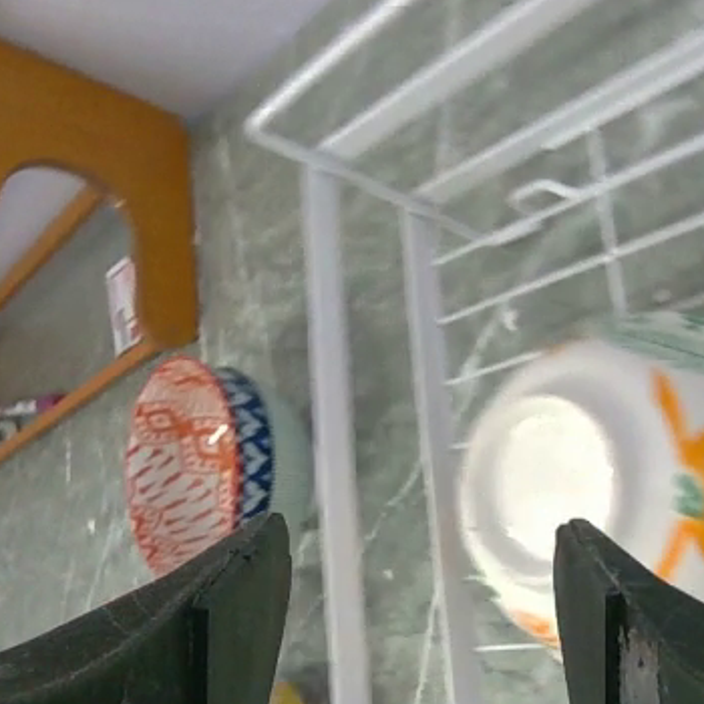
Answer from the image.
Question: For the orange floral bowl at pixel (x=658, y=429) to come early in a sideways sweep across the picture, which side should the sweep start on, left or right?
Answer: right

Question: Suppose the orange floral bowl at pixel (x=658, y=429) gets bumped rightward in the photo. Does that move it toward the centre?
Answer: no

